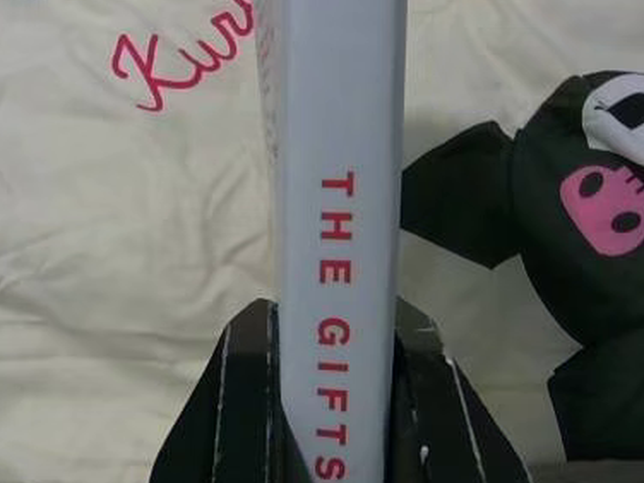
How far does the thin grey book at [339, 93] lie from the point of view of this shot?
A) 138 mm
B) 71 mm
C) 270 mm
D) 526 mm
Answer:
B
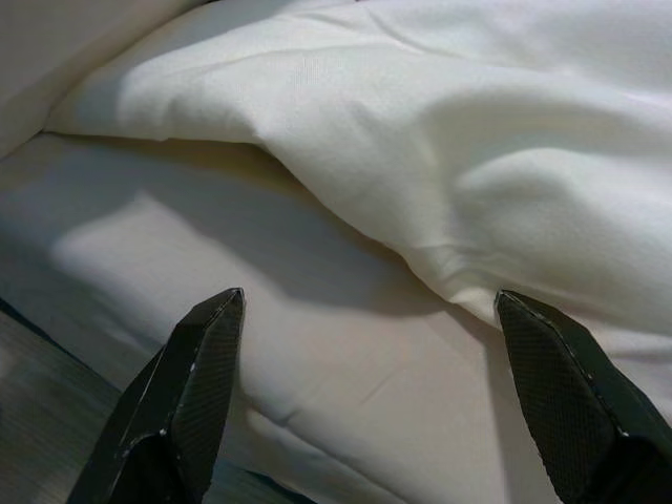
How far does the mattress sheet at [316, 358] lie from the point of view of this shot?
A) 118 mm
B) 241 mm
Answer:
A
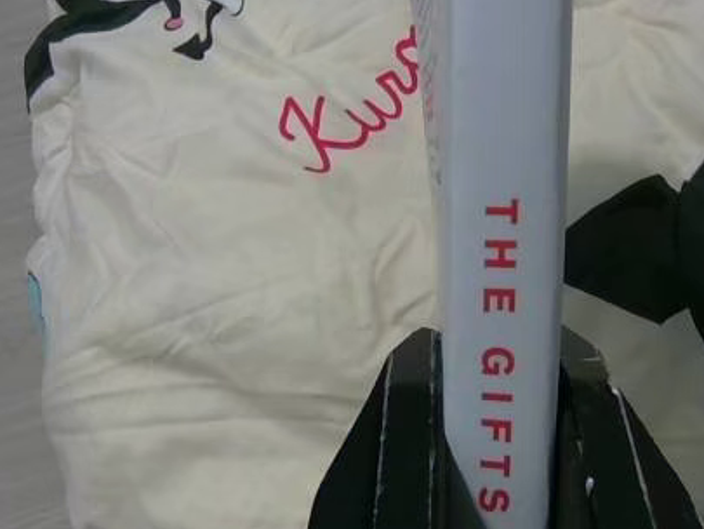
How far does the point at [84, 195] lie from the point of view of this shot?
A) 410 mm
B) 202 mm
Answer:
A
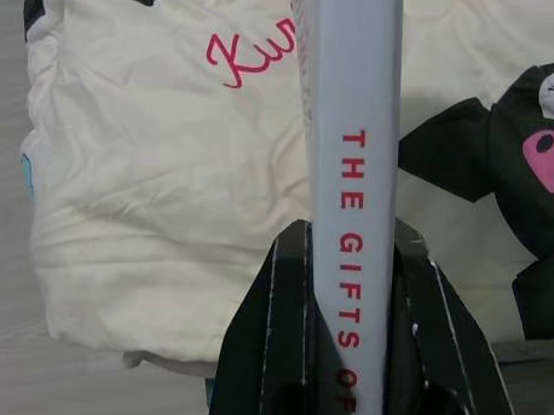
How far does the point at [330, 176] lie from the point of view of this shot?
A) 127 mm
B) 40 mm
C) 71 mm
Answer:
C
